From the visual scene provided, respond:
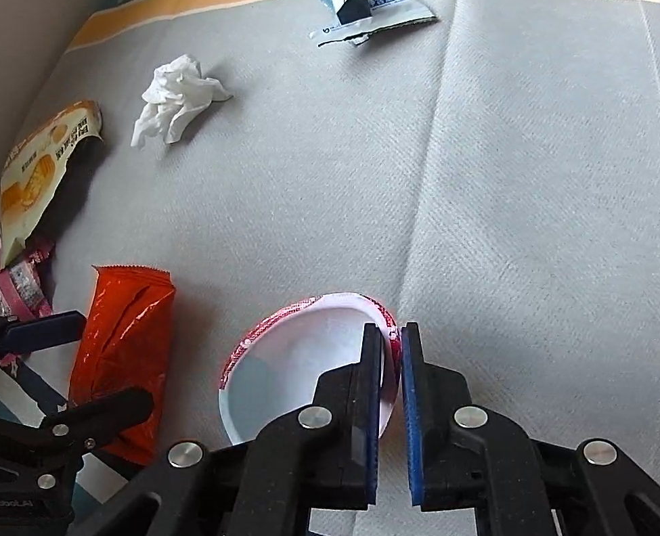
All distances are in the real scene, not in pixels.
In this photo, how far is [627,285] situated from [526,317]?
0.04m

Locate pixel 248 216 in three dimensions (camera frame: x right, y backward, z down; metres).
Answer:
(-0.042, -0.206, -0.025)

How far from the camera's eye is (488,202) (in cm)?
16.5

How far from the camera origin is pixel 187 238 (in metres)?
0.22

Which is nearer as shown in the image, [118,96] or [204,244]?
[204,244]

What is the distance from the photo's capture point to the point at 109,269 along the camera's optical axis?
0.604ft

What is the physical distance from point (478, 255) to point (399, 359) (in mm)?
70

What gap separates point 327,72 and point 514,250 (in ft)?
0.47

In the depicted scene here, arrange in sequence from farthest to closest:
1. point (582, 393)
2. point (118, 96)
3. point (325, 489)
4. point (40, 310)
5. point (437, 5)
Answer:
1. point (118, 96)
2. point (40, 310)
3. point (437, 5)
4. point (582, 393)
5. point (325, 489)

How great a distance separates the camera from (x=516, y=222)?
0.520ft

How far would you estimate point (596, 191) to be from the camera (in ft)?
0.49

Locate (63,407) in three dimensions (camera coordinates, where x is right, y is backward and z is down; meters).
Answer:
(-0.176, -0.221, 0.093)

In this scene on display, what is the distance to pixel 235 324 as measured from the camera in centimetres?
19.2

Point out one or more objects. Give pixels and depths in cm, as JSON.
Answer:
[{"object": "white plastic cup", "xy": [296, 366], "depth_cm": 13.4}]

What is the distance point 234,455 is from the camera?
7.8 centimetres

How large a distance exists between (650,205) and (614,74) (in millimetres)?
74

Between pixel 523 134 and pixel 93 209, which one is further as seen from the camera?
pixel 93 209

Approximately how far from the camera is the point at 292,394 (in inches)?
5.30
